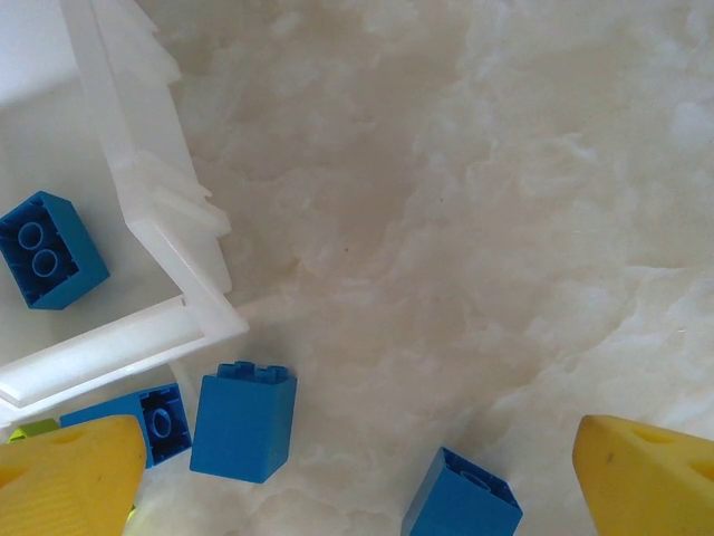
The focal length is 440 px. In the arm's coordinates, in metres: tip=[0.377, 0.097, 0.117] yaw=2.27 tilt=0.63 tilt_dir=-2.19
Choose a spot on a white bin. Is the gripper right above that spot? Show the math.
White bin: at (103, 47)
Spot straight below the gripper: (400, 388)
Gap right in the image ≈ -0.097 m
Gap up in the image ≈ 0.123 m
Image right, in the arm's axes = (cos(yaw), sin(yaw)) = (cos(2.27), sin(2.27)) = (-0.644, 0.765)
Image up, in the arm's axes = (-sin(yaw), cos(yaw)) = (-0.765, -0.644)
Move = gap right × image right + gap up × image up = -0.097 × (-0.644, 0.765) + 0.123 × (-0.765, -0.644) = (-0.032, -0.153) m
Goal = tip + move = (0.377, 0.097) + (-0.032, -0.153) = (0.345, -0.056) m
Distance to move = √((-0.032)² + (-0.153)²) = 0.156 m
Lined up (within 0.02 m)? 0.156 ≥ 0.02, so no
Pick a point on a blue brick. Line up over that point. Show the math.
Blue brick: at (243, 419)
Spot straight below the gripper: (400, 388)
Gap right in the image ≈ -0.061 m
Gap up in the image ≈ -0.010 m
Image right, in the arm's axes = (cos(yaw), sin(yaw)) = (cos(2.27), sin(2.27)) = (-0.644, 0.765)
Image up, in the arm's axes = (-sin(yaw), cos(yaw)) = (-0.765, -0.644)
Move = gap right × image right + gap up × image up = -0.061 × (-0.644, 0.765) + (-0.010) × (-0.765, -0.644) = (0.047, -0.040) m
Goal = tip + move = (0.377, 0.097) + (0.047, -0.040) = (0.424, 0.057) m
Distance to move = √(0.047² + (-0.040)²) = 0.062 m
Lined up already (within 0.02 m)? 0.062 ≥ 0.02, so no
